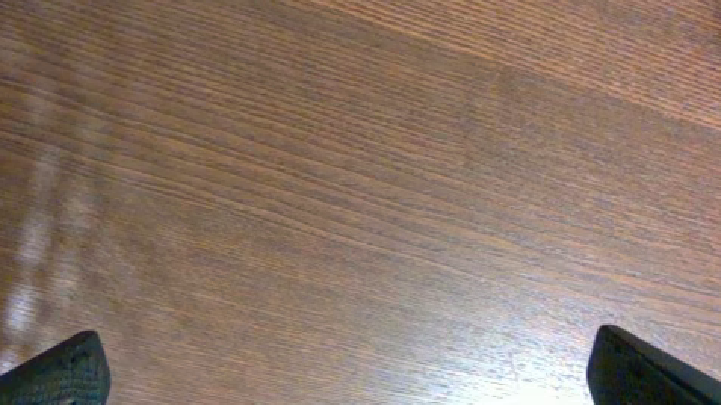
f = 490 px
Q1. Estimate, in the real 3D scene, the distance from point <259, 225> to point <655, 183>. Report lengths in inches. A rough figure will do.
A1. 8 inches

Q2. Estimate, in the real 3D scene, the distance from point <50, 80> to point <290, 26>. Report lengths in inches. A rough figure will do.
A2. 4 inches

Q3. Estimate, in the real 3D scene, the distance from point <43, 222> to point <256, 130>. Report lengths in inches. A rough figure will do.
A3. 4 inches

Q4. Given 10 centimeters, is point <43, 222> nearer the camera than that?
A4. nope

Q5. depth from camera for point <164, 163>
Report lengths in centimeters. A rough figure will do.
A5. 23 centimeters

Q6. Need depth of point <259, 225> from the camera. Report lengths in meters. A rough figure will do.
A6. 0.24 meters

